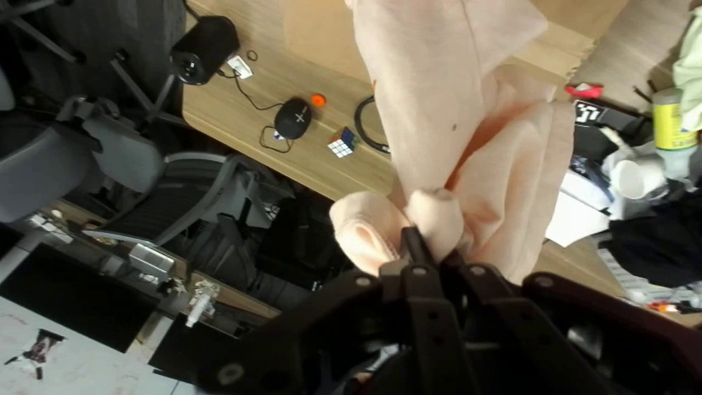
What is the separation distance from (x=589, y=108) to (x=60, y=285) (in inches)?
126.35

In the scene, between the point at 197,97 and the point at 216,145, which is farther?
the point at 216,145

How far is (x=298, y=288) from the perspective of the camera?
10.205 feet

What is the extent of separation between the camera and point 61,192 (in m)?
2.243

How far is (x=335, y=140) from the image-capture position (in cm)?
121.1

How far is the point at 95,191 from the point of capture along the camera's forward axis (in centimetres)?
250.4

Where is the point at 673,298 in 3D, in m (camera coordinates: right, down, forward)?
(0.924, 0.285, 1.159)

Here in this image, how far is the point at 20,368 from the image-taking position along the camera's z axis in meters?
2.593

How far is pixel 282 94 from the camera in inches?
47.23

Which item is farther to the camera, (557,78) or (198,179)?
(198,179)

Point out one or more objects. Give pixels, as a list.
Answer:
- shirt (428,94)

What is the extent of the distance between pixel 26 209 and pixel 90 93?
42.11 inches

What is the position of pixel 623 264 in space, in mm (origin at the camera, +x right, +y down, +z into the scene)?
(715, 170, 1062)

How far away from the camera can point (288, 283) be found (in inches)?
122.74

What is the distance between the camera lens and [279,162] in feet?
4.789

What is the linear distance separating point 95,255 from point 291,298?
1.442m

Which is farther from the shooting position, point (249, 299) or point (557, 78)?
point (249, 299)

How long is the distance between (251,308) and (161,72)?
1629 mm
